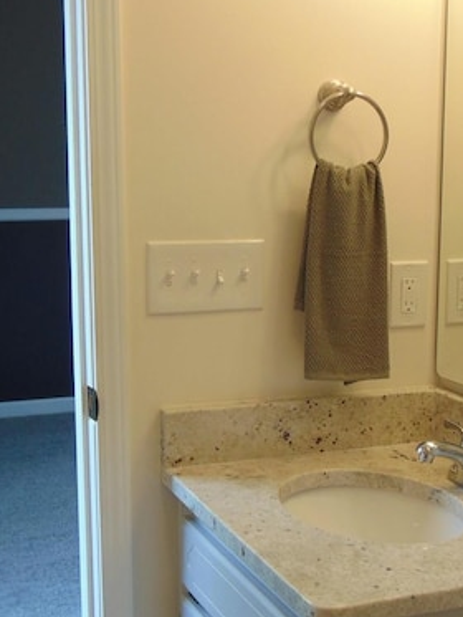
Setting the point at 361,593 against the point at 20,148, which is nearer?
the point at 361,593

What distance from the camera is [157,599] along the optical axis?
185 cm

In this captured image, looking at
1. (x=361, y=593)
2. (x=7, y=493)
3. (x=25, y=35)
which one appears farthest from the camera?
(x=25, y=35)

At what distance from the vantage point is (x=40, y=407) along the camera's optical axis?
522 cm

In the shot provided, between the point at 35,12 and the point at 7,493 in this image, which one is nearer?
the point at 7,493

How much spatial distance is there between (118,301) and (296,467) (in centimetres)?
44

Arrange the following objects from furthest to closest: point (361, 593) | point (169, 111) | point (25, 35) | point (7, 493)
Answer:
point (25, 35) > point (7, 493) > point (169, 111) > point (361, 593)

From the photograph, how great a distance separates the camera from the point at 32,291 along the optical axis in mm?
5106

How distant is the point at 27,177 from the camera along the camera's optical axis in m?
5.01

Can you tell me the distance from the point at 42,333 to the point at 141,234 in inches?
138

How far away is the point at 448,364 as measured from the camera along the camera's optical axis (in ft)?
6.38

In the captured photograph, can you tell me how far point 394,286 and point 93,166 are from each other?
0.63 m

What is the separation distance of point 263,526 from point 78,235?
0.61 m

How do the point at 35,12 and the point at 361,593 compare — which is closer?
the point at 361,593

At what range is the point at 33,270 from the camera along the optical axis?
5.10m

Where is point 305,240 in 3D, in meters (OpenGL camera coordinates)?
(0.13, 0.12, -1.81)

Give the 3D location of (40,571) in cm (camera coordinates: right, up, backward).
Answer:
(-64, -88, -330)

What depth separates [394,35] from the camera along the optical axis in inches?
73.1

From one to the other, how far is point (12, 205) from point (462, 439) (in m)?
3.61

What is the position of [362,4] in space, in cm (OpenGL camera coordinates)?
(24, 55, -183)

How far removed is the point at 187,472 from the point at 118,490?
13 cm

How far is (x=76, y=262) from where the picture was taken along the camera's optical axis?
1778 mm

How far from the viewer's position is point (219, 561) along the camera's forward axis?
63.5 inches
